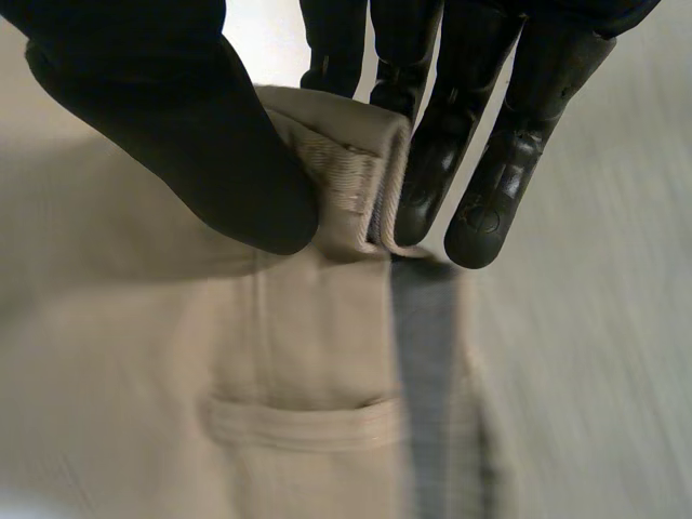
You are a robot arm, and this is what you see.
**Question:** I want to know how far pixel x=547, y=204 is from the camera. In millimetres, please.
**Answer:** 570 millimetres

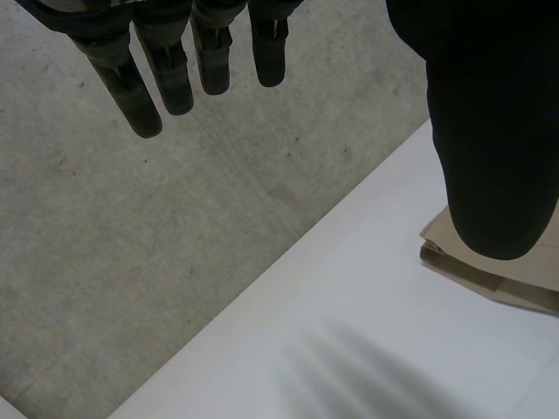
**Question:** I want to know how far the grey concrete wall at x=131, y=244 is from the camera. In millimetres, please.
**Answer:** 636 millimetres

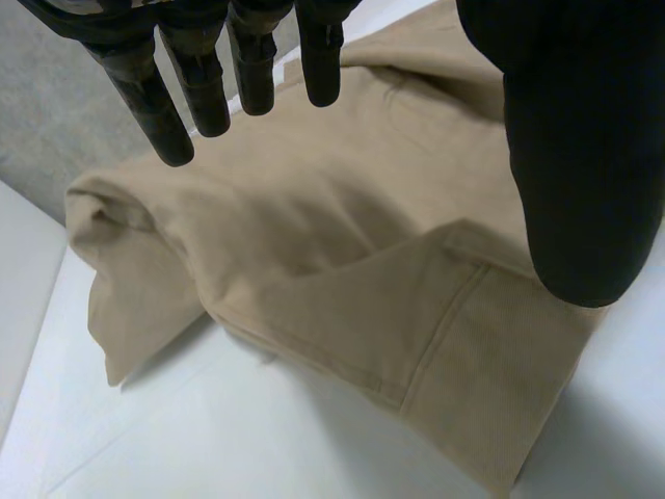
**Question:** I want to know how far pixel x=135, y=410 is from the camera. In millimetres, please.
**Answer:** 269 millimetres

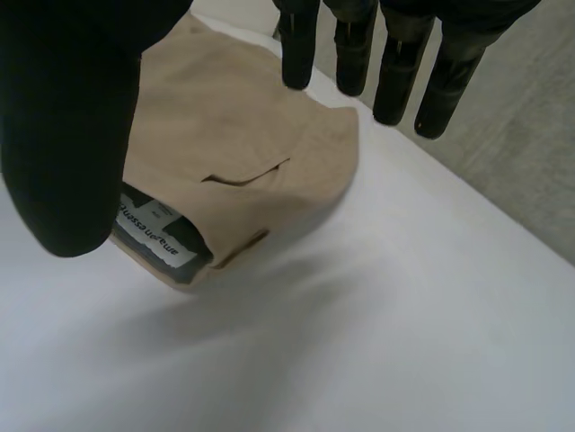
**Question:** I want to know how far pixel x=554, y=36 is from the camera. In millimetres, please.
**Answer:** 508 millimetres

